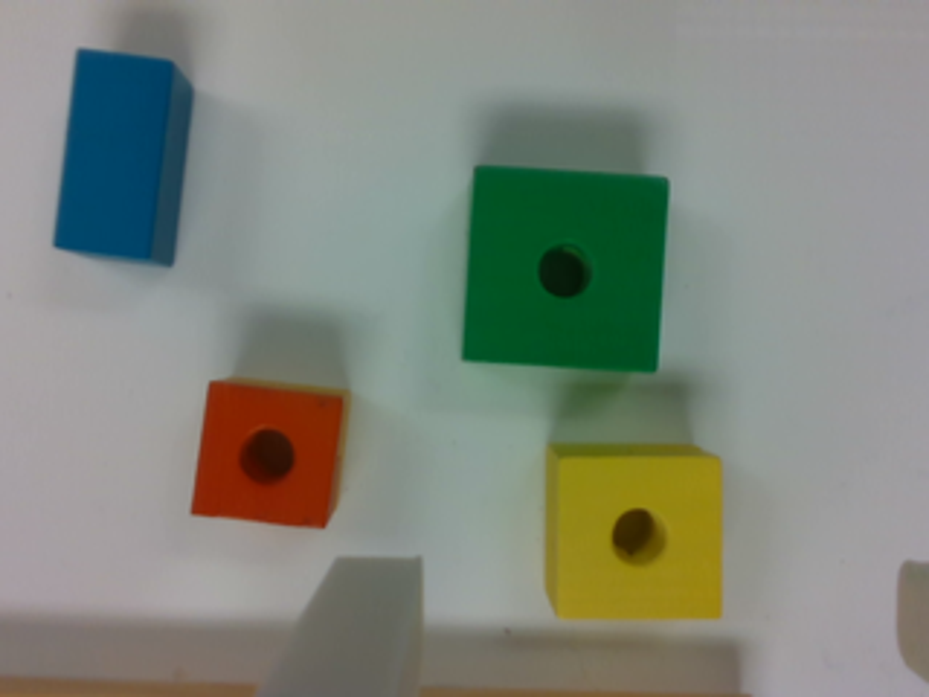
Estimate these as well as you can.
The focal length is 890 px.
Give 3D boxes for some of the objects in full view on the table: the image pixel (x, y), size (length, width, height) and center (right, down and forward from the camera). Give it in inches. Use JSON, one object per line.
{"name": "blue block", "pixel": [132, 114], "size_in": [2.3, 1.2, 1.0], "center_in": [-4.0, -2.2, 10.8]}
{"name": "orange block", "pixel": [268, 451], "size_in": [1.6, 1.6, 1.2], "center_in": [-2.3, 1.2, 10.8]}
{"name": "green block", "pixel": [567, 268], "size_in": [2.3, 2.3, 1.2], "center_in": [1.2, -0.9, 10.9]}
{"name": "yellow block", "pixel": [631, 530], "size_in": [2.0, 1.9, 1.2], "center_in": [2.0, 2.1, 11.0]}

